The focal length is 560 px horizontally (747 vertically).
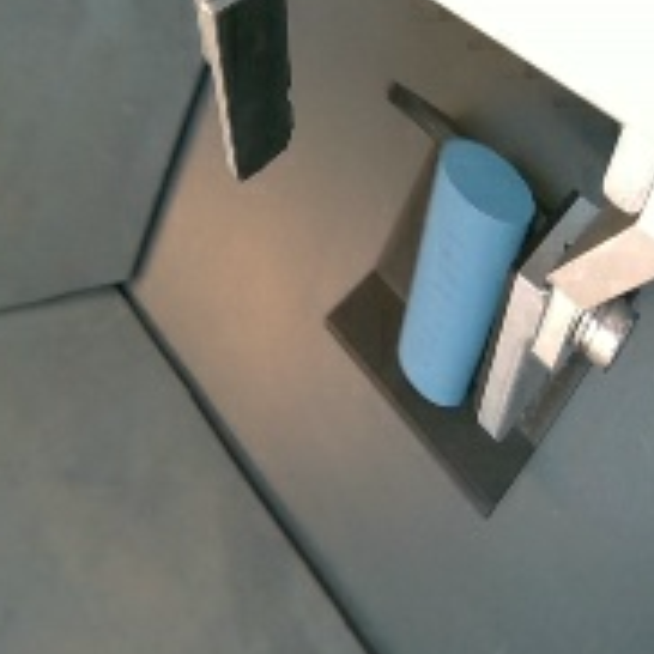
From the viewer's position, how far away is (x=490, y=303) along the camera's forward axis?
0.805 feet

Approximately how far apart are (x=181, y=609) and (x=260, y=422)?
10.6 centimetres

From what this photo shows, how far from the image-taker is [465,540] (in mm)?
319

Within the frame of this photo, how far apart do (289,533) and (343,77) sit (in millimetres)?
229

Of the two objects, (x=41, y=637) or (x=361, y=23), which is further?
(x=41, y=637)

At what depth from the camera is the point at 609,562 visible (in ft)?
0.911

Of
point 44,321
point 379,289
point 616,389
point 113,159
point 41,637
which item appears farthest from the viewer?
point 44,321

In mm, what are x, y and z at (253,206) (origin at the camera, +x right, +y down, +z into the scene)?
(-50, -61, 388)

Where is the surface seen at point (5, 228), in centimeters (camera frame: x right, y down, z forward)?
(-24.3, -5.6, 43.0)

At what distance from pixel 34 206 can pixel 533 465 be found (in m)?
0.374

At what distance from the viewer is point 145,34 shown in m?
0.384

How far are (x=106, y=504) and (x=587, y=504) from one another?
31.0cm

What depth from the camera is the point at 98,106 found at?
0.400m

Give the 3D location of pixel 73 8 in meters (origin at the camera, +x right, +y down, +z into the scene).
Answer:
(-0.165, -0.155, 0.375)

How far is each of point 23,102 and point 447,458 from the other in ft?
1.106

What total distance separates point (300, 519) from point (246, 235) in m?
0.151

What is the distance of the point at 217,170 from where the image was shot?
40.3 centimetres

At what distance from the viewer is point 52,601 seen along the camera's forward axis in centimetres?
36.6

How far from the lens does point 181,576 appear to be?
369 millimetres

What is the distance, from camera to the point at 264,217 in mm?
383

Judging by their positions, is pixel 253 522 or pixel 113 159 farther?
pixel 113 159

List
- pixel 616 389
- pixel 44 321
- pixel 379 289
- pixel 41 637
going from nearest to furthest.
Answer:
pixel 616 389, pixel 379 289, pixel 41 637, pixel 44 321

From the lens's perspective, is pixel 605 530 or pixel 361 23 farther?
pixel 361 23
